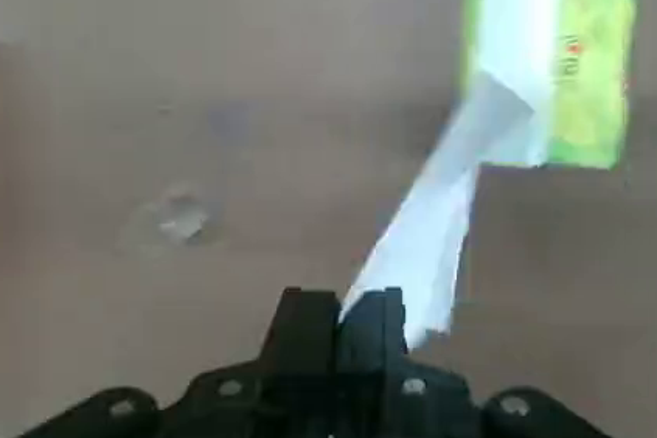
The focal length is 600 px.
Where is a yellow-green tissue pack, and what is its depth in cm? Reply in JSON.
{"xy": [550, 11], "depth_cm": 34.3}
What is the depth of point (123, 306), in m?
0.49
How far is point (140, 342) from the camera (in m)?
0.49
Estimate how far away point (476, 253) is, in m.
0.45
